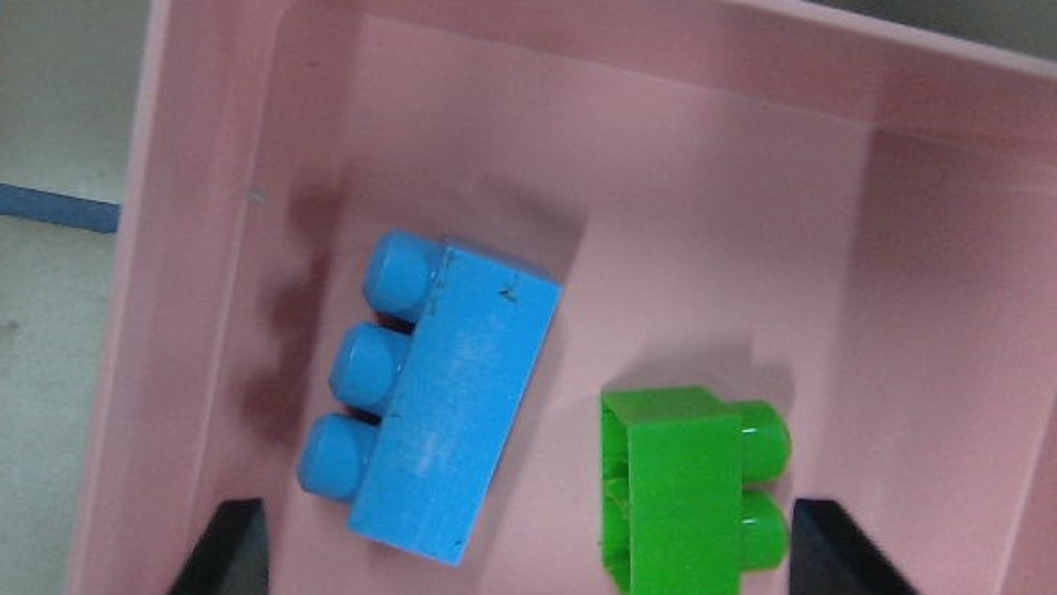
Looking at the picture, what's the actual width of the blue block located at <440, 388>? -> 6.1cm.
